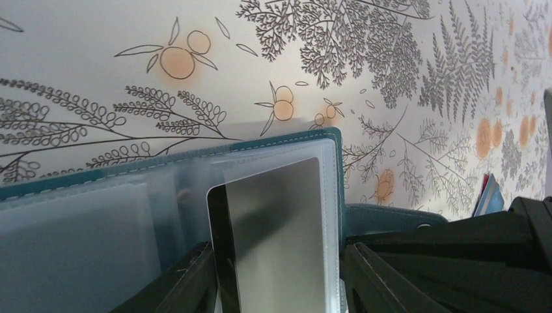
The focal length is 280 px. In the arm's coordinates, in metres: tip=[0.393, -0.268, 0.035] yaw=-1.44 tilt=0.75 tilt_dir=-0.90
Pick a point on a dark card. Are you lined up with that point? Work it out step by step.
Dark card: at (273, 221)
Going straight down, the gripper lands at: (262, 246)
Offset right in the image ~ 0.005 m
Offset up in the image ~ 0.008 m
Image right, in the arm's axes = (cos(yaw), sin(yaw)) = (cos(-1.44), sin(-1.44)) = (0.130, -0.991)
Image up, in the arm's axes = (-sin(yaw), cos(yaw)) = (0.991, 0.130)
Move = offset right * image right + offset up * image up = 0.005 * (0.130, -0.991) + 0.008 * (0.991, 0.130) = (0.009, -0.004) m
New position = tip + move = (0.393, -0.268) + (0.009, -0.004) = (0.402, -0.272) m
Distance to move = sqrt(0.009**2 + (-0.004)**2) = 0.010 m
Lined up (within 0.02 m)? 0.010 < 0.02, so yes
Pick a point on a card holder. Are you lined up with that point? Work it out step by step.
Card holder: at (196, 156)
Going straight down, the gripper lands at: (262, 246)
Offset right in the image ~ -0.021 m
Offset up in the image ~ 0.034 m
Image right, in the arm's axes = (cos(yaw), sin(yaw)) = (cos(-1.44), sin(-1.44)) = (0.130, -0.991)
Image up, in the arm's axes = (-sin(yaw), cos(yaw)) = (0.991, 0.130)
Move = offset right * image right + offset up * image up = -0.021 * (0.130, -0.991) + 0.034 * (0.991, 0.130) = (0.031, 0.025) m
New position = tip + move = (0.393, -0.268) + (0.031, 0.025) = (0.424, -0.243) m
Distance to move = sqrt(0.031**2 + 0.025**2) = 0.040 m
Lined up (within 0.02 m)? 0.040 >= 0.02, so no
